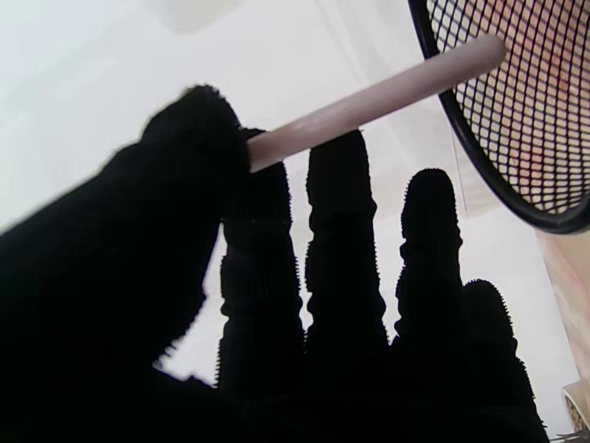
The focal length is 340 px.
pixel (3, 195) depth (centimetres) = 37.1
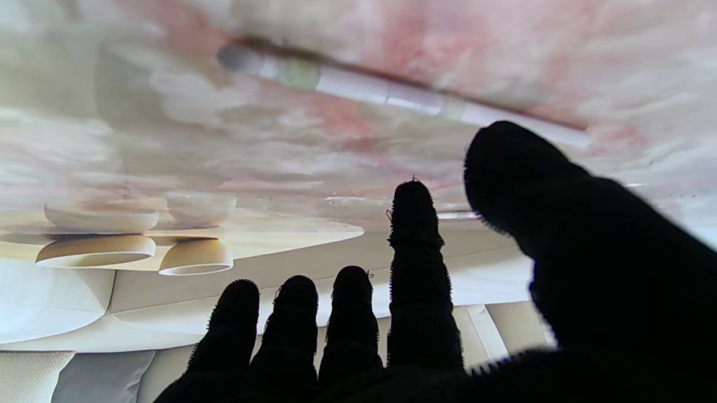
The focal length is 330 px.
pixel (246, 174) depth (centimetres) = 22.6
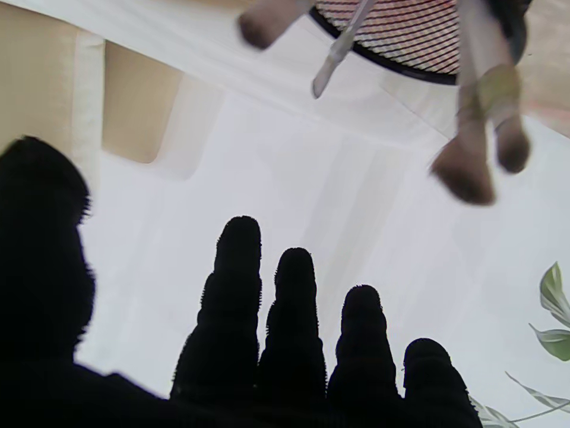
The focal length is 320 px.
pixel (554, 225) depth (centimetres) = 43.5
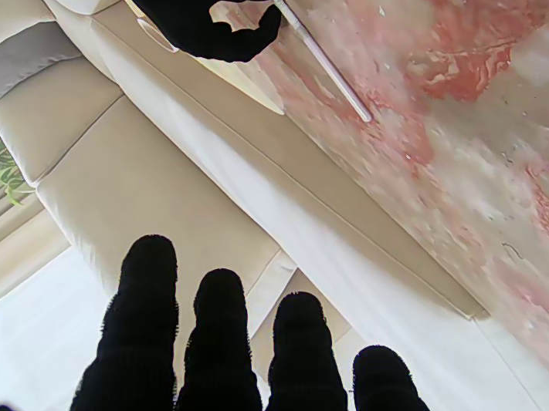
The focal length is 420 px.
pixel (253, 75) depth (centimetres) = 62.0
